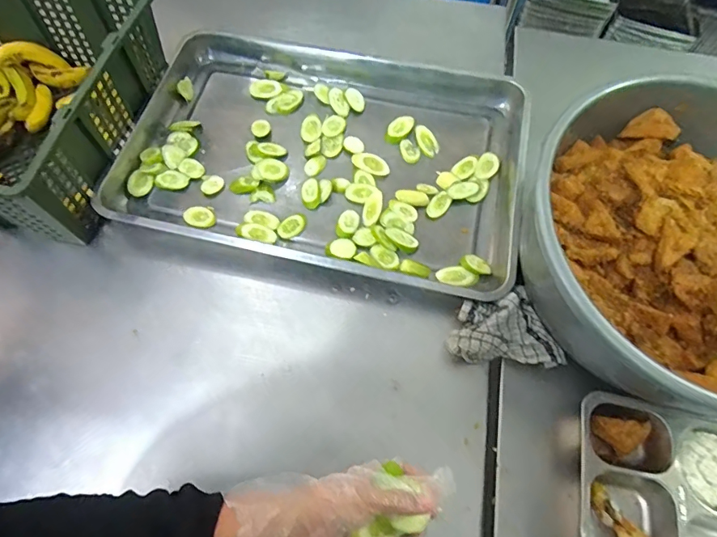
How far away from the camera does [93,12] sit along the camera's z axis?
0.734 meters

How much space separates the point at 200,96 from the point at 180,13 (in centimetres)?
31.3

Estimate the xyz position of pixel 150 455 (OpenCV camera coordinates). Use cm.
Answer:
(-24.6, 22.2, 54.9)

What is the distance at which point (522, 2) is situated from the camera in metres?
1.575

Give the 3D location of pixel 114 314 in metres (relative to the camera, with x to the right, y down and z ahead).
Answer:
(-0.337, 0.063, 0.641)

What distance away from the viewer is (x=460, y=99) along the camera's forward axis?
791 mm

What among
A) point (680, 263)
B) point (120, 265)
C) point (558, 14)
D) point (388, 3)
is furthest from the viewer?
point (558, 14)

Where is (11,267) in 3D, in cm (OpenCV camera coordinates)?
(-51.7, -0.2, 69.2)

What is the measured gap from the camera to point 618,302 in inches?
22.07

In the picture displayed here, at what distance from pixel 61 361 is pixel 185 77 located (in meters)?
0.495

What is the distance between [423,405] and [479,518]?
0.140 metres

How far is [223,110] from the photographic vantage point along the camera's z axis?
2.594 feet

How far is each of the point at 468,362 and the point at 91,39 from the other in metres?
0.808

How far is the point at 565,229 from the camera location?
0.599 meters

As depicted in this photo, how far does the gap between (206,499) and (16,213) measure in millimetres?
459

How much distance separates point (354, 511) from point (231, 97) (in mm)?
687

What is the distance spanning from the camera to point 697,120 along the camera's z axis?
25.39 inches

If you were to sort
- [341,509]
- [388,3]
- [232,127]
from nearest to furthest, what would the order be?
[341,509]
[232,127]
[388,3]

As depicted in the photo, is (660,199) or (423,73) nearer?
(660,199)

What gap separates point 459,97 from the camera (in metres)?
0.791

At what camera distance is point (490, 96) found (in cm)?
77.2

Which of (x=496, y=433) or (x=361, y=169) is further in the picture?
(x=361, y=169)

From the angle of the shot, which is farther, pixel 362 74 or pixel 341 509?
pixel 362 74
